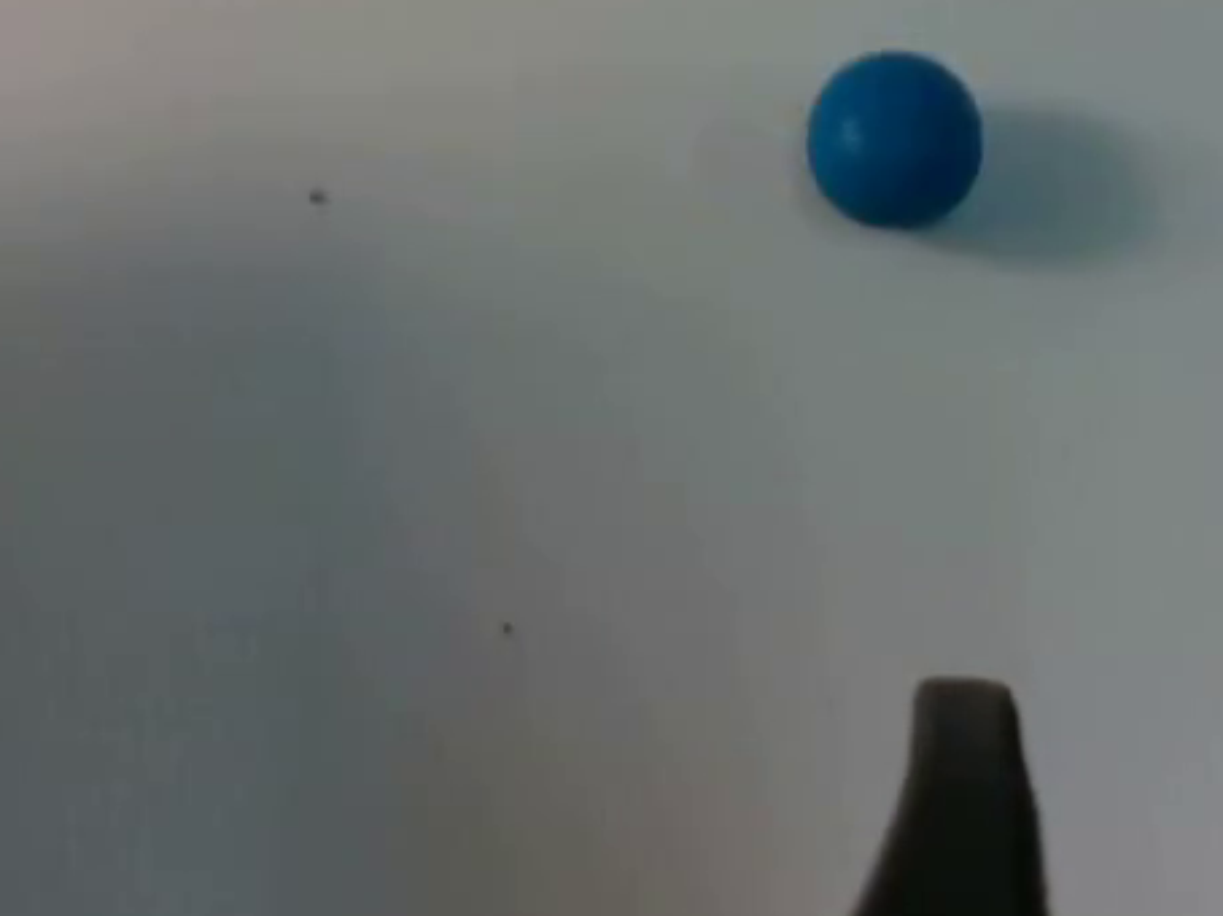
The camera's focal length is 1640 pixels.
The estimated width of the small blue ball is 40 millimetres.
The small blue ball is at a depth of 375 millimetres.
